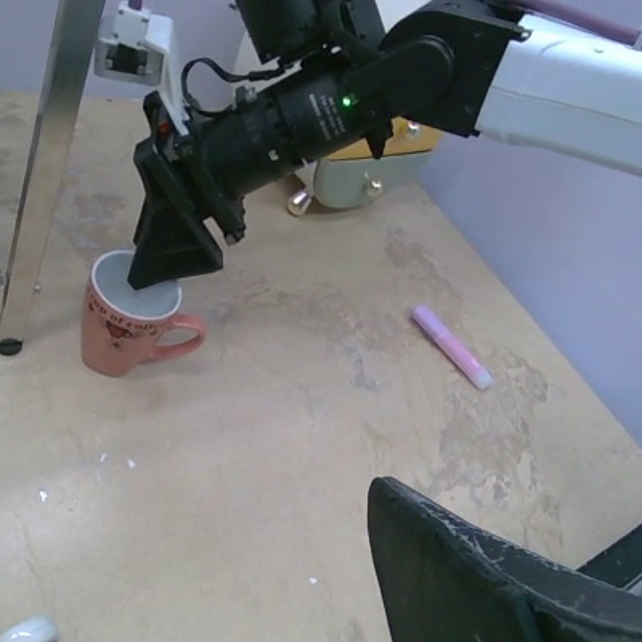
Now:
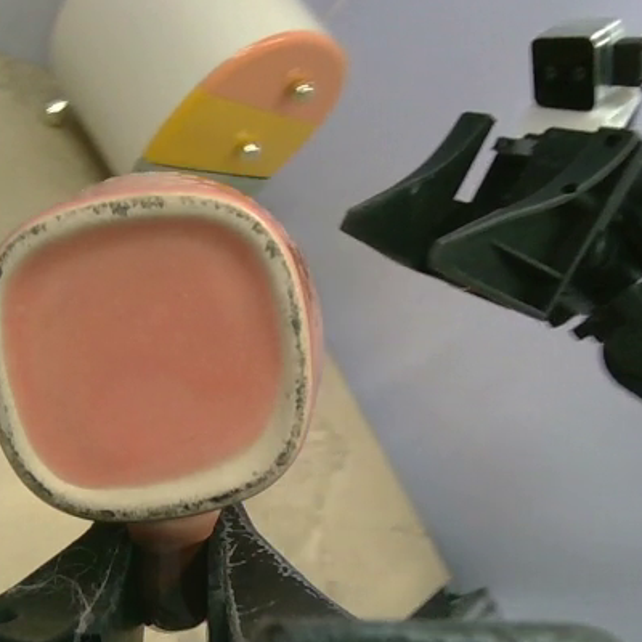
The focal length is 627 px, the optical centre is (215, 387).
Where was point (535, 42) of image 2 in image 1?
moved
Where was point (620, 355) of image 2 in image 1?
moved
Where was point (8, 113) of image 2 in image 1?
hidden
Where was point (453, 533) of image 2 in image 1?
out of view
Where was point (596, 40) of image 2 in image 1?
moved
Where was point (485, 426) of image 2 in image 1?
out of view
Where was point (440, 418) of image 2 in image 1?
out of view
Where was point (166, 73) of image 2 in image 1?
hidden
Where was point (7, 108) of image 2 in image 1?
hidden
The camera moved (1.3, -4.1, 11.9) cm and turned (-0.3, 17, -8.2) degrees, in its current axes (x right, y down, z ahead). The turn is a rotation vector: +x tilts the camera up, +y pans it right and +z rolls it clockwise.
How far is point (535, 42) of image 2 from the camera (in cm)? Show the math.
Match in image 1: it moved, so can't triangulate
Depth by eye ≈ 35.5 cm
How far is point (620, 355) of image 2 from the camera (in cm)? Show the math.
Match in image 1: it moved, so can't triangulate
Depth by eye ≈ 37.5 cm
